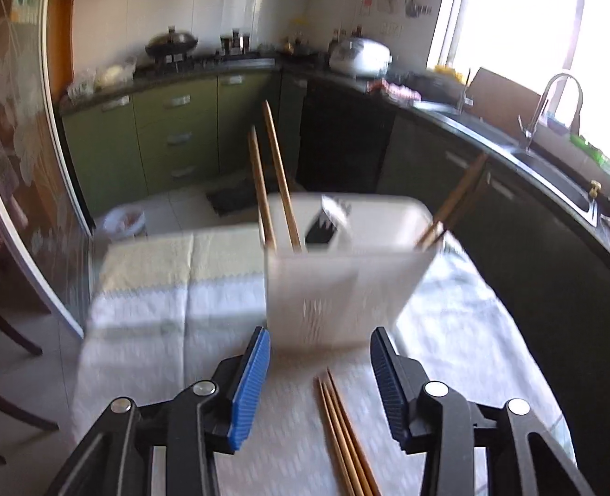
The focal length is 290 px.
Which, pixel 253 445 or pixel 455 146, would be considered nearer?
pixel 253 445

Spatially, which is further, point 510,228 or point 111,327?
point 510,228

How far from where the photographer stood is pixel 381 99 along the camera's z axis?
0.971 m

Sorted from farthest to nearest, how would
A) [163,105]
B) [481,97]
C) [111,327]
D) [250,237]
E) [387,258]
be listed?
[163,105] → [481,97] → [250,237] → [111,327] → [387,258]

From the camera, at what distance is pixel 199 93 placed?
130.7 centimetres

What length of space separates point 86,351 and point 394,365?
1.156ft

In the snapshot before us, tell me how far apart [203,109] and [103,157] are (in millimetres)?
612

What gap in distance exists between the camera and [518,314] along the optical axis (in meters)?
0.739

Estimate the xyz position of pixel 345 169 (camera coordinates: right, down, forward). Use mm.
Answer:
(192, -377, 1325)

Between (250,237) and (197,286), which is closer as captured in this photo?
(197,286)

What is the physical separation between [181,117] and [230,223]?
0.672 meters

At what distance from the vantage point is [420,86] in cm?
118.3

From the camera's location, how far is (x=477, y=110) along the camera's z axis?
41.61 inches

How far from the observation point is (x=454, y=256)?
443 millimetres

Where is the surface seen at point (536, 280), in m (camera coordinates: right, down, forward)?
(0.709, 0.090, 0.659)

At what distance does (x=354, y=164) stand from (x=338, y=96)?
331 millimetres

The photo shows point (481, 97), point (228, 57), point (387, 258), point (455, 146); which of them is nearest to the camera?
point (387, 258)

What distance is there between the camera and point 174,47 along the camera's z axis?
1.157m

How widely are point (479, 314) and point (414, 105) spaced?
905mm

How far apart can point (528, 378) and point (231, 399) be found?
409 mm

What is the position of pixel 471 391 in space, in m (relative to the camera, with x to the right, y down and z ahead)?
(0.198, 0.170, 0.268)

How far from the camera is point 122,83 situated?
3.699 ft

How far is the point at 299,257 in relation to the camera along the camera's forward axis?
0.190 metres
